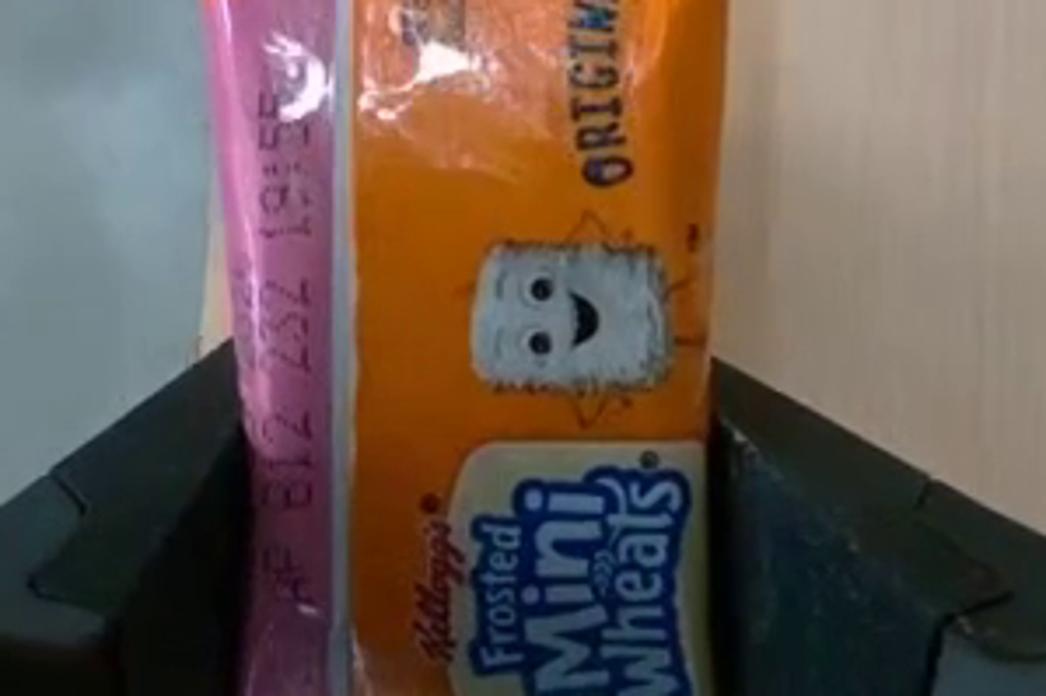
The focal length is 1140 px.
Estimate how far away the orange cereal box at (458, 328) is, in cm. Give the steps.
True size: about 3.3 cm
Endpoints: (235, 332), (704, 324)
Size in pixels = sqrt((704 - 235)^2 + (332 - 324)^2) = 469 px
Depth = focal length * true size / size in pixels = 1140 * 3.3 / 469 = 8.0 cm
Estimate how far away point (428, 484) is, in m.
0.080
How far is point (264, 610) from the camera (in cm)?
8.2
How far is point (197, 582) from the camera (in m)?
0.074
